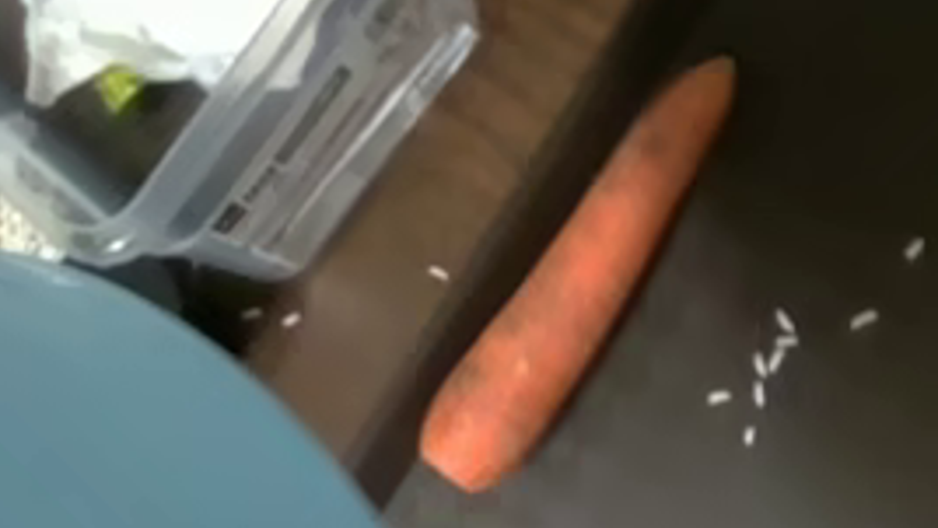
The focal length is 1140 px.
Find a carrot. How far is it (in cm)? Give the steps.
Position in the image: (498, 403)
Edge pixels: (445, 477), (734, 73)
Size in the image = sqrt((734 - 445)**2 + (477 - 73)**2) = 497 px
True size ~ 13.6 cm
Distance = focal length * true size / size in the image = 1140 * 13.6 / 497 = 31.2 cm
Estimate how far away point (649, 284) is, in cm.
31.7
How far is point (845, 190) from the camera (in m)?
0.301
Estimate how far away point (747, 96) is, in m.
0.314
